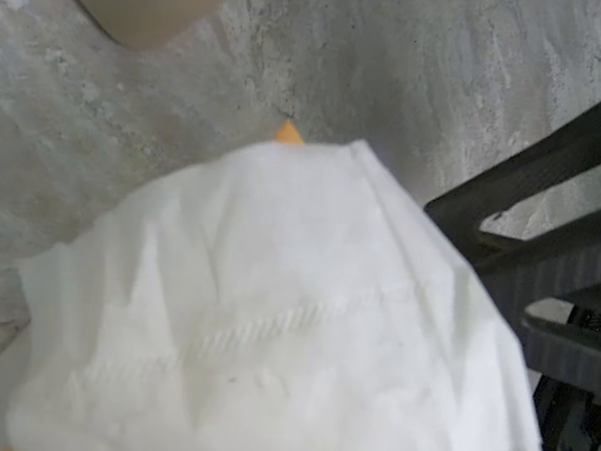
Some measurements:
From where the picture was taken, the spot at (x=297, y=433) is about 7.2cm away.
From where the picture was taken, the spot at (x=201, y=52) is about 17.6cm away.
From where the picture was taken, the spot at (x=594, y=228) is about 12.5cm away.
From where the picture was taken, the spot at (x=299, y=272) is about 8.2cm away.
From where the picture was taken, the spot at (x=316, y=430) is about 7.3cm away.
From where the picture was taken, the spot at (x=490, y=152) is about 28.3cm away.
